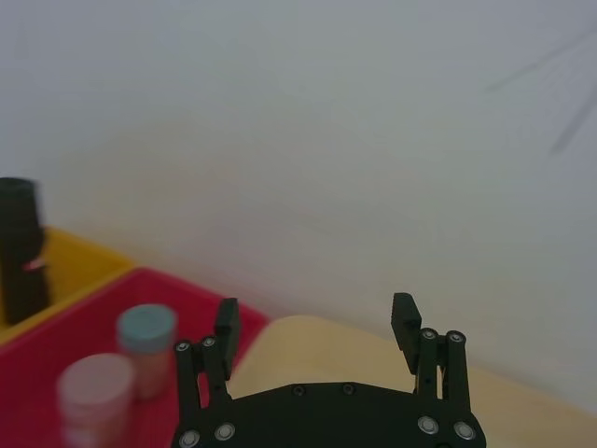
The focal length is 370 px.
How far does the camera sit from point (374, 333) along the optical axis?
13.47 inches

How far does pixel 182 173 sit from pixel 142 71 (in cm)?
9.8

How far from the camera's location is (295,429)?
100 mm

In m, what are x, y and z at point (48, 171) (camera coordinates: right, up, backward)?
(-0.286, 0.061, -0.420)

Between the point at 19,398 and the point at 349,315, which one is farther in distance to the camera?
the point at 349,315

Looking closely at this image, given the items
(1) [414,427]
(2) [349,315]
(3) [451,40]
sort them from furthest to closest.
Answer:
1. (2) [349,315]
2. (3) [451,40]
3. (1) [414,427]

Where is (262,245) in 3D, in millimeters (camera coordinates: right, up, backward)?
(-32, -21, -352)

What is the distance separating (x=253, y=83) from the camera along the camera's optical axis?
302mm

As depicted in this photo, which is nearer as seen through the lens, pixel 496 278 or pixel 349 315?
pixel 496 278

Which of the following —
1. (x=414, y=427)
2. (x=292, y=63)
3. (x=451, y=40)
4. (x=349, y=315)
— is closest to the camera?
(x=414, y=427)

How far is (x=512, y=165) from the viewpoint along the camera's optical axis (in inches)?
9.97

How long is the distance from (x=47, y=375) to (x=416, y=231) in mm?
307

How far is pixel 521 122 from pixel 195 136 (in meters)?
0.262

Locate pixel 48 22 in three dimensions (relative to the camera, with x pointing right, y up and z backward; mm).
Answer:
(-238, 194, -350)

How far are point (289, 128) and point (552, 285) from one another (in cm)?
23.5

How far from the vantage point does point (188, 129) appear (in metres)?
0.338

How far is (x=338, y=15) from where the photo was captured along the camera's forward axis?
0.261 m

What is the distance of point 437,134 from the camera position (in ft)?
0.867

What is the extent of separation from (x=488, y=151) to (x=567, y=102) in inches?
2.05

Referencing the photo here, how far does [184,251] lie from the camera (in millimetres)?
389

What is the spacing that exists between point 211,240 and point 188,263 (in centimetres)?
4.4

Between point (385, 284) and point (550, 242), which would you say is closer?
point (550, 242)

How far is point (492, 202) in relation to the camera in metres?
0.266
